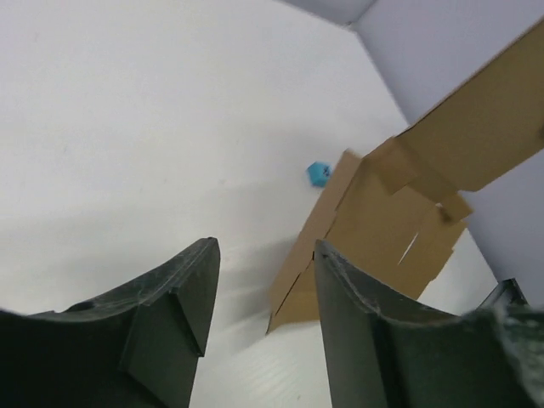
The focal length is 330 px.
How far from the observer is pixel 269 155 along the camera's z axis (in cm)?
44.3

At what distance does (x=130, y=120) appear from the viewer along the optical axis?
33.8 centimetres

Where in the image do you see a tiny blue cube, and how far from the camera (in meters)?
(319, 174), 0.459 meters

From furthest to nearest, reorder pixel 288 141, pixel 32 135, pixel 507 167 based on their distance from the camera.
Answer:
pixel 288 141
pixel 507 167
pixel 32 135

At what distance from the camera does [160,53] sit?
16.02 inches

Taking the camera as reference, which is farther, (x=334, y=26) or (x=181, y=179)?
(x=334, y=26)

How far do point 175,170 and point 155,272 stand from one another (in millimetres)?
259

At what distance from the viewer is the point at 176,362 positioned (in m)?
0.089

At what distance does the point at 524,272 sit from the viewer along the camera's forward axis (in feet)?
2.326

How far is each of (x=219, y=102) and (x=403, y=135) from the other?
0.854ft

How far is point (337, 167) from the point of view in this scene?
9.47 inches

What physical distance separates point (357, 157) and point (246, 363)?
20.4 centimetres

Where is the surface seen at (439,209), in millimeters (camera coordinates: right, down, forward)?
(205, 3, 416)

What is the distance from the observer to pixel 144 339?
66 millimetres

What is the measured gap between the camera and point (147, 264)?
284mm

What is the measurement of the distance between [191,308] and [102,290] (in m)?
0.187

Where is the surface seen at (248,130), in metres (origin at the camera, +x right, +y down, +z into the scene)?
(-0.036, -0.101, 0.440)

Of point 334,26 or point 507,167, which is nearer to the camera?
point 507,167
